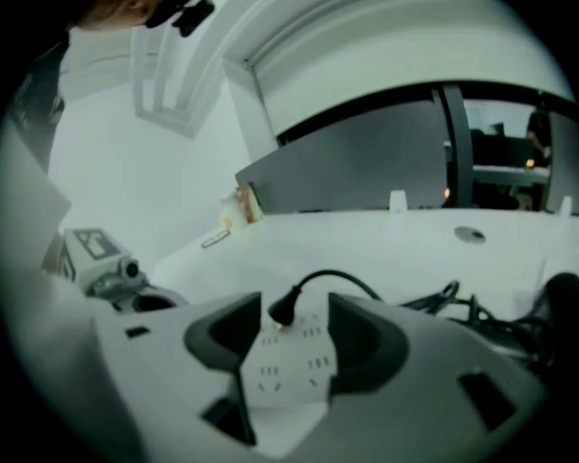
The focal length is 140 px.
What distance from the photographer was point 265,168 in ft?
1.676

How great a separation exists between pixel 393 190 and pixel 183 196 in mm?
1424

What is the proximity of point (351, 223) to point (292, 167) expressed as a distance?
26.3 centimetres

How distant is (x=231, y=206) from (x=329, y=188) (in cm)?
41.6

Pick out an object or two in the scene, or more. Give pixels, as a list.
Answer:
- white power strip (280,373)

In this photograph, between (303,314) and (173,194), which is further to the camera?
(173,194)

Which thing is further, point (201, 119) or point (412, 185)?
point (201, 119)

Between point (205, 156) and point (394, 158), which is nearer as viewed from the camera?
point (394, 158)

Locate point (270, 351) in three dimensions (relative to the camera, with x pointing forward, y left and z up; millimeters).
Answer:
(120, 25, -138)

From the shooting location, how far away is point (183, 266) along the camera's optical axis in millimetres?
416

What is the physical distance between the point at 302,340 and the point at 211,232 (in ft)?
2.725

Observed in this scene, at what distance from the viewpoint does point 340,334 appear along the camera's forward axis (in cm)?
7.6

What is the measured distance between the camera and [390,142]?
0.236 m

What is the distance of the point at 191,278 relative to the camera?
1.055ft

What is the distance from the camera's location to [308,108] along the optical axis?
548 millimetres

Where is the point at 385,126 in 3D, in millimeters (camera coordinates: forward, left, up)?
(223, -205, 224)

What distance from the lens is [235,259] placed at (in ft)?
1.139

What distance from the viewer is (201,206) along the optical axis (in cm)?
112.4
